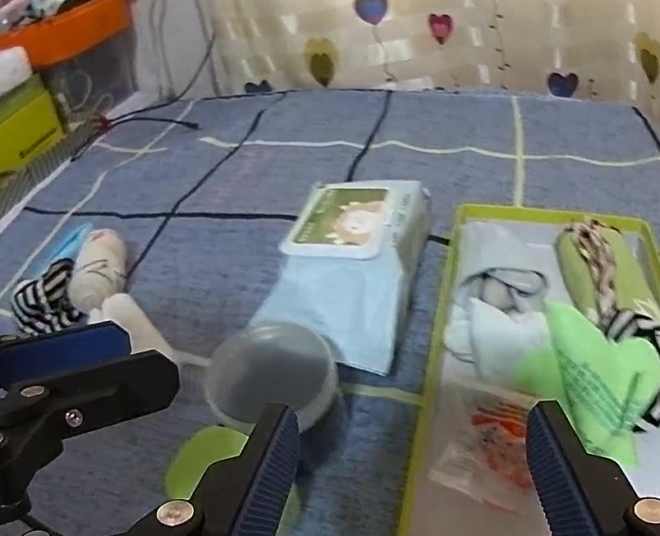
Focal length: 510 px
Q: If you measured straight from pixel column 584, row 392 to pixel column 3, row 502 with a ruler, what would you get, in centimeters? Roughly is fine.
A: 26 cm.
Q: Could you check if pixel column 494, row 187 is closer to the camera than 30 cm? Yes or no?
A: No.
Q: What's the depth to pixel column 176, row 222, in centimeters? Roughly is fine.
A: 49 cm.
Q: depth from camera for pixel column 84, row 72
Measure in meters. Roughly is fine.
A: 0.79 m.
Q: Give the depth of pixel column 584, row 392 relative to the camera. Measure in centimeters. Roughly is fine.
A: 24 cm.
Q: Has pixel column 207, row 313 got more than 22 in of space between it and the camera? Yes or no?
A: No.
